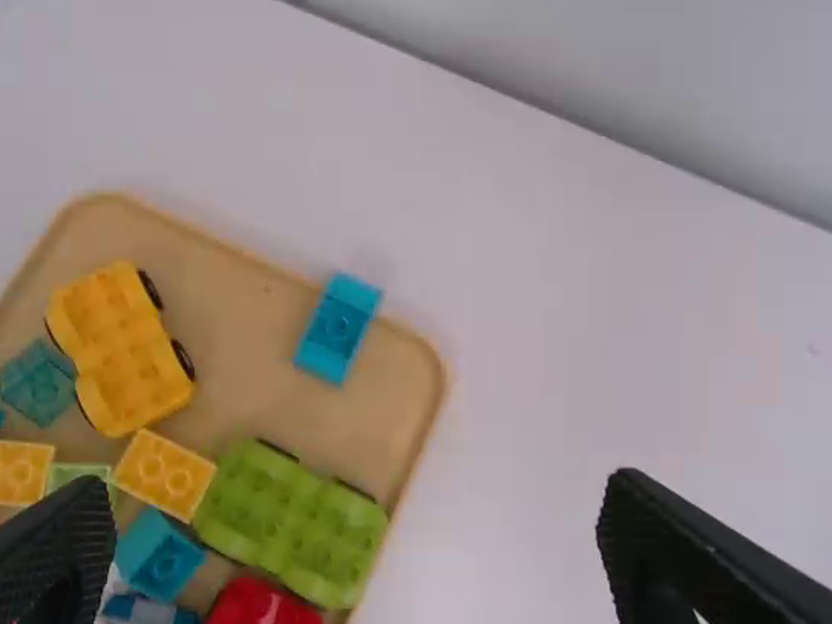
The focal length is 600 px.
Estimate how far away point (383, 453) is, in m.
0.35
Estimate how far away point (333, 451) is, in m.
0.35
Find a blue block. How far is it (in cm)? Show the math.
Pixel: (327, 353)
Edges: (316, 374), (360, 281)
Size in the image = √((360 − 316)² + (374 − 281)²) = 103 px
Actual size ≈ 6.0 cm
Distance from the camera = focal length × actual size / size in the image = 600 × 6.0 / 103 = 35.0 cm
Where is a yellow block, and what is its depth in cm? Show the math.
Pixel: (155, 471)
Edges: (125, 453), (203, 495)
Size in the image = √((203 − 125)² + (495 − 453)²) = 89 px
Actual size ≈ 4.8 cm
Distance from the camera = focal length × actual size / size in the image = 600 × 4.8 / 89 = 32.4 cm
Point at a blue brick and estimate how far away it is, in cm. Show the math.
Pixel: (155, 558)
Edges: (126, 533), (186, 581)
Size in the image = √((186 − 126)² + (581 − 533)²) = 77 px
Actual size ≈ 4.0 cm
Distance from the camera = focal length × actual size / size in the image = 600 × 4.0 / 77 = 31.2 cm
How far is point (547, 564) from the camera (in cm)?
33.6
